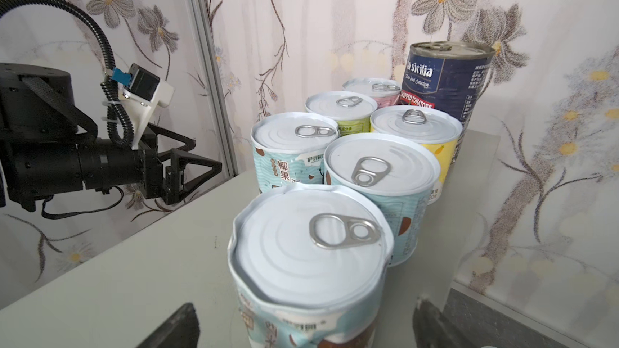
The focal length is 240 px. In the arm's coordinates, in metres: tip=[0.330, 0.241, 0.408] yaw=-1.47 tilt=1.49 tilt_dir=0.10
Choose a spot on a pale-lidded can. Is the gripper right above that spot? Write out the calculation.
Pale-lidded can: at (292, 138)
Spot straight below the gripper: (302, 317)
Offset right in the picture ~ -0.007 m
Offset up in the picture ~ 0.131 m
Picture right, in the arm's axes = (cos(yaw), sin(yaw)) = (cos(-1.47), sin(-1.47)) = (0.101, -0.995)
Picture up, in the arm's axes = (-sin(yaw), cos(yaw)) = (0.995, 0.101)
Move = offset right * picture right + offset up * picture up = -0.007 * (0.101, -0.995) + 0.131 * (0.995, 0.101) = (0.130, 0.020) m
New position = tip + move = (0.330, 0.241) + (0.130, 0.020) = (0.460, 0.261) m
Length of the move = sqrt(0.130**2 + 0.020**2) = 0.132 m
Lined up (within 0.02 m)? 0.132 >= 0.02, so no
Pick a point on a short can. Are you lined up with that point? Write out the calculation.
Short can: at (350, 108)
Spot straight below the gripper: (302, 317)
Offset right in the picture ~ 0.051 m
Offset up in the picture ~ 0.194 m
Picture right, in the arm's axes = (cos(yaw), sin(yaw)) = (cos(-1.47), sin(-1.47)) = (0.101, -0.995)
Picture up, in the arm's axes = (-sin(yaw), cos(yaw)) = (0.995, 0.101)
Move = offset right * picture right + offset up * picture up = 0.051 * (0.101, -0.995) + 0.194 * (0.995, 0.101) = (0.198, -0.031) m
New position = tip + move = (0.330, 0.241) + (0.198, -0.031) = (0.528, 0.210) m
Length of the move = sqrt(0.198**2 + (-0.031)**2) = 0.200 m
Lined up (within 0.02 m)? 0.200 >= 0.02, so no
